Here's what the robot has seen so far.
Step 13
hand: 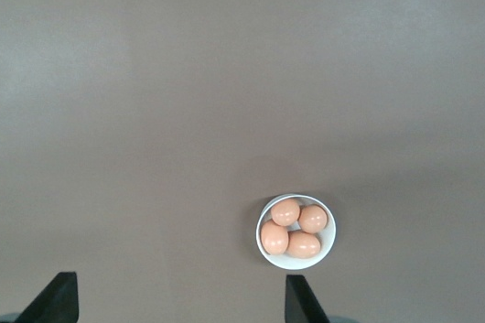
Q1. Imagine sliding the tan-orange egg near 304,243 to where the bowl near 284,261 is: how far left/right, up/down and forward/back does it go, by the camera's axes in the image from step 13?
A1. 2.2 centimeters left, 3.3 centimeters down and 2.8 centimeters forward

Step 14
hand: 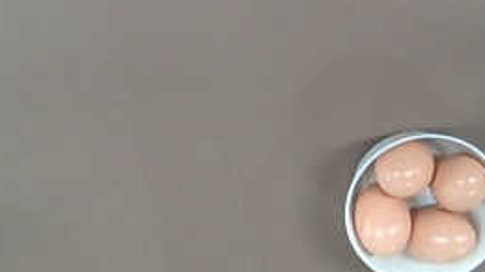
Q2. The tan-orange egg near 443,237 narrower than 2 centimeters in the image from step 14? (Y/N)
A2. N

